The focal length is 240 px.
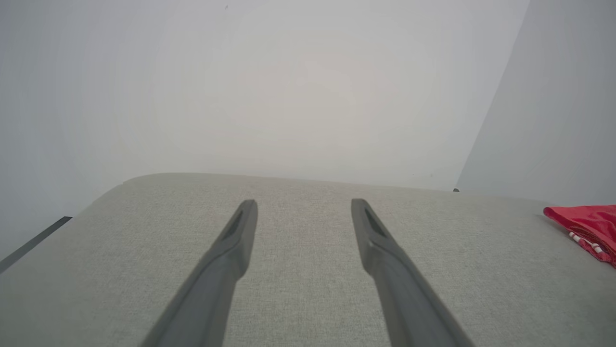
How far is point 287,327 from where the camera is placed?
22.0 centimetres

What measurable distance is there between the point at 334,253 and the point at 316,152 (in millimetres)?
465

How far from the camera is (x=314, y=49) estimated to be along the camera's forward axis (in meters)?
0.61

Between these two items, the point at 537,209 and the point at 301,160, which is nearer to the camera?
the point at 537,209

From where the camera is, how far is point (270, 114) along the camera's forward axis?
0.68 m

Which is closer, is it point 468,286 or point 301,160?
point 468,286

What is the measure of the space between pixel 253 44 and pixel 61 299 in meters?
0.59

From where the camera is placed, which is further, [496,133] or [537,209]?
[496,133]

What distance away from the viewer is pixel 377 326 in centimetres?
22.6

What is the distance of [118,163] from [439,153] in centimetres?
101.2

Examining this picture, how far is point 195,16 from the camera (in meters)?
0.56

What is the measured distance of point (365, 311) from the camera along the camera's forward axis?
23.8 cm

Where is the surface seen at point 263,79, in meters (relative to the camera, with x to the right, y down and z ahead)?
(-0.114, -0.242, 0.639)

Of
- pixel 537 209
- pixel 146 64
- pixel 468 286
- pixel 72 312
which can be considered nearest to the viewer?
pixel 72 312

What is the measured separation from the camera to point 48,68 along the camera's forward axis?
0.60m

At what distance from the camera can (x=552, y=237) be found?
389 millimetres

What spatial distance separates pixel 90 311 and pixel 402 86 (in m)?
0.75

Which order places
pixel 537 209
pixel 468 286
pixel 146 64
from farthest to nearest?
1. pixel 146 64
2. pixel 537 209
3. pixel 468 286

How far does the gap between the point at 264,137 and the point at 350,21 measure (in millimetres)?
382

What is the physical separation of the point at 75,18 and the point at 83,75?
0.14 metres

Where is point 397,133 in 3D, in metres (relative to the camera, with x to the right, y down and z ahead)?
(0.280, -0.107, 0.721)

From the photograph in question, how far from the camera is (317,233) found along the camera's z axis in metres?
0.34

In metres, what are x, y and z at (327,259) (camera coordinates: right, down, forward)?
(0.026, 0.112, 0.294)
